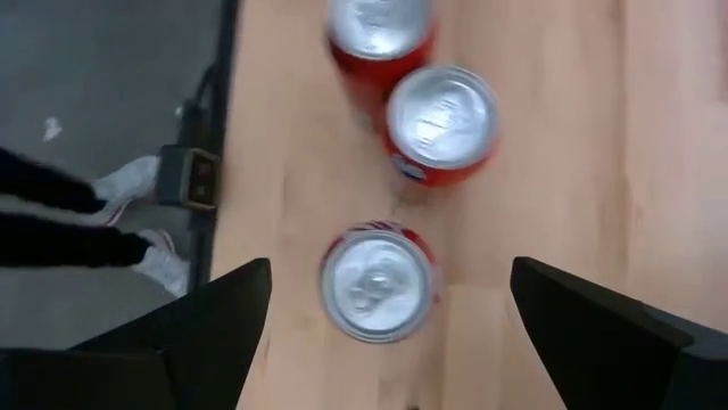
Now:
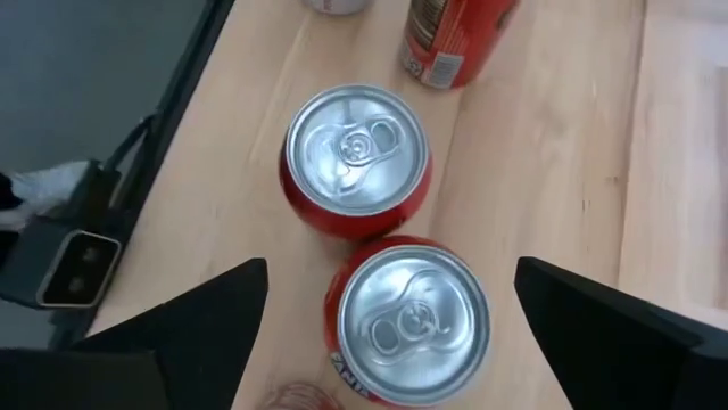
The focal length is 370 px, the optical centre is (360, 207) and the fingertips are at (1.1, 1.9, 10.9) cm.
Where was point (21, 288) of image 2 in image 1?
[170, 193]
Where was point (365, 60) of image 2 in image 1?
out of view
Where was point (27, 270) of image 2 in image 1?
[170, 180]
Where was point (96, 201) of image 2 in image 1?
[194, 131]
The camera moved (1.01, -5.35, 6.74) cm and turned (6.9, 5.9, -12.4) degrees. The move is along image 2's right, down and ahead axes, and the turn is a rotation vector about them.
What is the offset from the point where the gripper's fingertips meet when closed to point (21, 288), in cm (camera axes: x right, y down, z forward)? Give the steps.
Same point in image 1: (170, 193)
Lens distortion: small
Without the rotation = (170, 193) rotated by (-6.9, -5.9, 12.4) degrees = (123, 191)
Parallax in x = 123 - 21 = 102 px
Pixels from centre = 123 - 360 = -237 px
Depth = (focal length * move right - pixels from centre * move ahead) / parallax = (370 * 1.01 - (-237) * 6.74) / 102 = (373.7 - (-1597.38)) / 102 = 1971.08 / 102 = 19.3 cm
Right of the camera ≈ -17.9 cm
Down from the camera ≈ 4.3 cm
From the fingertips = (right, down, depth) - fingertips = (-17.9, 4.3, 19.3) - (1.1, 1.9, 10.9) = (-19.0, 2.4, 8.4) cm
Would the fingertips close on that exact spot? no
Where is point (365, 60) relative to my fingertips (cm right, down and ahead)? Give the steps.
Same point in image 1: out of view, so can't triangulate
Estimated depth ≈ 29.0 cm
Right of the camera = (x - centre x) * depth / focal length = (365 - 360) * 29.0 / 370 = 0.4 cm
Down from the camera = (y - centre y) * depth / focal length = (60 - 207) * 29.0 / 370 = -11.5 cm
From the fingertips = (right, down, depth) - fingertips = (0.4, -11.5, 29.0) - (1.1, 1.9, 10.9) = (-0.7, -13.4, 18.1) cm
Would the fingertips close on that exact spot? no
